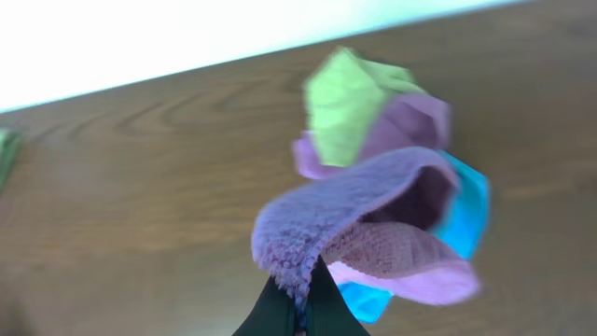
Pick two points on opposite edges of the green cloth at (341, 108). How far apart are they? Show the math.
Physical size ≈ 17.7 cm
Endpoints: (312, 138), (386, 64)
Apparent size = √((386 − 312)² + (138 − 64)²) = 105 px
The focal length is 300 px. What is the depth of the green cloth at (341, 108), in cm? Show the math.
Distance = focal length × physical size ÷ apparent size = 300 × 17.7 ÷ 105 = 50.6 cm
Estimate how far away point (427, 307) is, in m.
0.384
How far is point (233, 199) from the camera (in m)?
0.489
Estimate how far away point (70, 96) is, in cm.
65.0
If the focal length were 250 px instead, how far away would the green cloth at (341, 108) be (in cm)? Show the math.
Distance = focal length × physical size ÷ apparent size = 250 × 17.7 ÷ 105 = 42.1 cm
